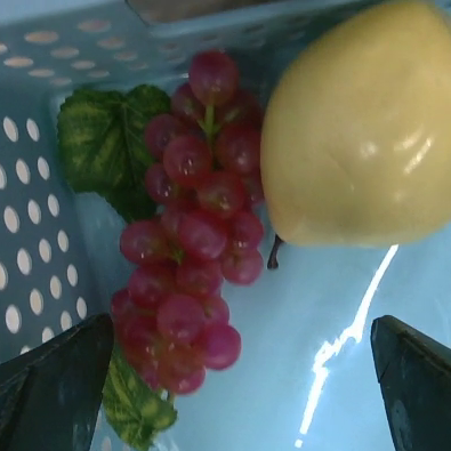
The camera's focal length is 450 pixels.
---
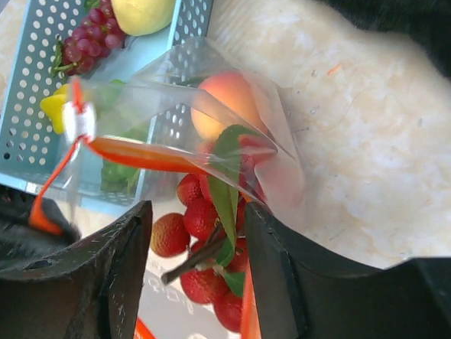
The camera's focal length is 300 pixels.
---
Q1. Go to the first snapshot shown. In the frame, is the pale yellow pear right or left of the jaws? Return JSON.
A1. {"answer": "right"}

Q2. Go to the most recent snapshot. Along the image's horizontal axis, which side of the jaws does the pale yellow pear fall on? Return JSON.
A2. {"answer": "left"}

